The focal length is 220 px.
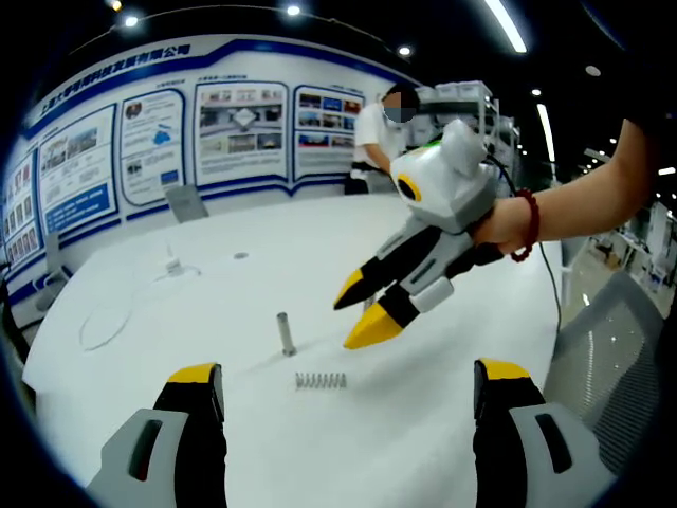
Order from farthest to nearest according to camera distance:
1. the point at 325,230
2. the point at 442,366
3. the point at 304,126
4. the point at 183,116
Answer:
the point at 304,126, the point at 183,116, the point at 325,230, the point at 442,366

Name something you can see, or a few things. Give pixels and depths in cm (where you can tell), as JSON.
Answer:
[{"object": "pin", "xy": [287, 333], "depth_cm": 23.0}, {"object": "mesh chair", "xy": [614, 361]}]

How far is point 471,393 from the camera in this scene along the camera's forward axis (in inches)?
7.22

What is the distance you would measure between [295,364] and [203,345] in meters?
0.132

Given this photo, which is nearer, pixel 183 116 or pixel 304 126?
pixel 183 116

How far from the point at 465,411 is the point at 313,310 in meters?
0.247

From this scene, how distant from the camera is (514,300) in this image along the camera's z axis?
334mm

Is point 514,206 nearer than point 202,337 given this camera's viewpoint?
Yes

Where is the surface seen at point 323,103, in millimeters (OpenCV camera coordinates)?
(-243, -1755, 2071)

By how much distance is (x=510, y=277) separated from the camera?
0.414 meters

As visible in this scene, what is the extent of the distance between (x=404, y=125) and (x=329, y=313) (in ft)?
5.297

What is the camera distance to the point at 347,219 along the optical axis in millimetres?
804

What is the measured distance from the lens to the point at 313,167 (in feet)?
7.685

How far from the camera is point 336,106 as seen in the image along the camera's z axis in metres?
2.185

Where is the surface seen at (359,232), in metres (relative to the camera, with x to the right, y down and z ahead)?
(0.043, -0.081, 0.665)

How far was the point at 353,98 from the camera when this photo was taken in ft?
7.399

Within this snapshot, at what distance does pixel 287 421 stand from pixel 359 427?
0.067 meters

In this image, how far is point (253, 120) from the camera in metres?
1.737
